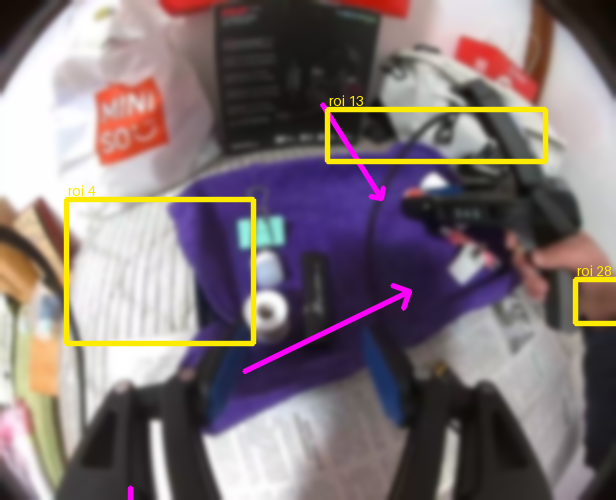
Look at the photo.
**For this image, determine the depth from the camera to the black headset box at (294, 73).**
22.4 cm

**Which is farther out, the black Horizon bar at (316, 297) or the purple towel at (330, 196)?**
the purple towel

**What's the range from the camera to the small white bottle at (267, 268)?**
17.9 cm

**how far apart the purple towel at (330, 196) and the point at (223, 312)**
17.4 cm

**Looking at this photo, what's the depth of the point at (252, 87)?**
22.9 cm

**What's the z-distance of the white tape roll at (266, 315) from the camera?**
15.8 cm

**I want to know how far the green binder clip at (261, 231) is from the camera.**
20.8 cm

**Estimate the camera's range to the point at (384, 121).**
35.4 cm

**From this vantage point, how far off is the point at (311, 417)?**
14.1 cm

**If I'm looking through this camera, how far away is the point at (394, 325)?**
17.8 cm

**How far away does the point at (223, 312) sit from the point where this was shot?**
15.5 cm

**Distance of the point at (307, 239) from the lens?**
22.0 cm

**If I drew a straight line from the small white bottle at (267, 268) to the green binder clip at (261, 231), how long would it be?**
4.5 cm

